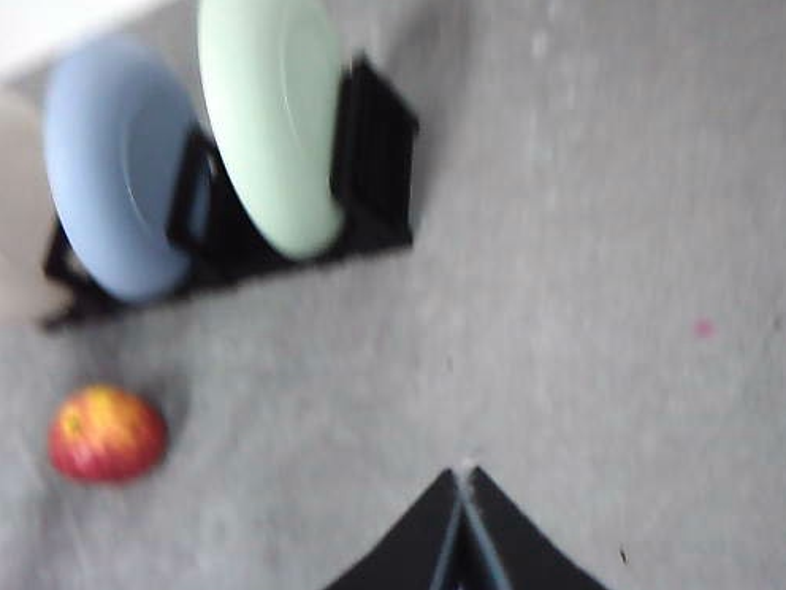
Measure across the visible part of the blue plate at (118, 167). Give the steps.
True span ≈ 17.3 cm
Edges: (112, 295), (124, 36)
Apparent span = √((124 − 112)² + (295 − 36)²) = 259 px
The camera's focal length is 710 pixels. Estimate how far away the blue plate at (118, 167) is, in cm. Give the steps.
Distance from the camera = focal length × true span ÷ apparent span = 710 × 17.3 ÷ 259 = 47.4 cm
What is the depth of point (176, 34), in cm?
76.2
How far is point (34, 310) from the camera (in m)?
0.606
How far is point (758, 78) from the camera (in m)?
0.430
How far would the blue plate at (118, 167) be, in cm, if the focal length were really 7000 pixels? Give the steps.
Distance from the camera = focal length × true span ÷ apparent span = 7000 × 17.3 ÷ 259 = 467.6 cm
